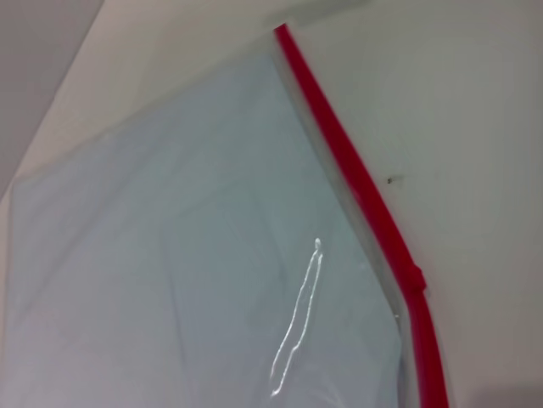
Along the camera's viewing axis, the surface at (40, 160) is 409 mm out.
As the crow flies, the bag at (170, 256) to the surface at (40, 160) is 169 mm.
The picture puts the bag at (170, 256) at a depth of 310 mm.
